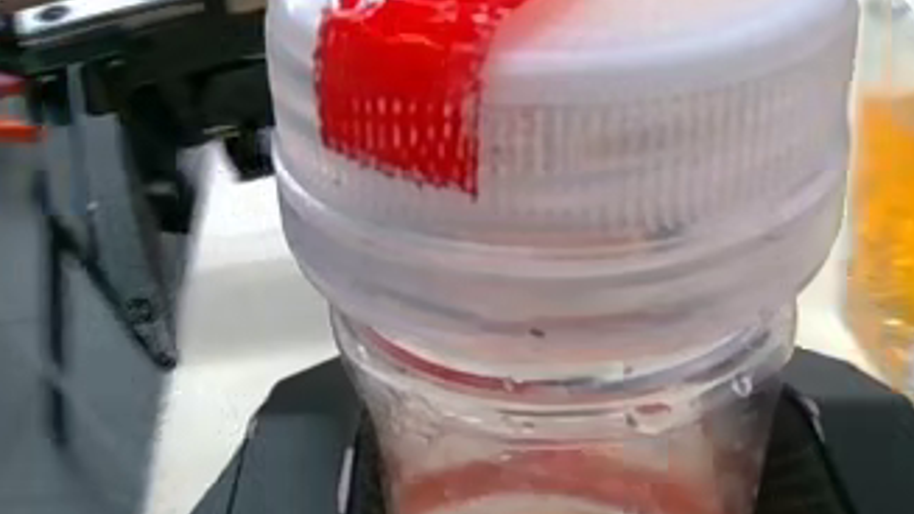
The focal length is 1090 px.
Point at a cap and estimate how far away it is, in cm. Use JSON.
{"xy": [658, 107], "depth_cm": 6.0}
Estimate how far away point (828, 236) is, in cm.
7.1
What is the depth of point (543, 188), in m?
0.061
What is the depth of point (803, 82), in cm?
6.4
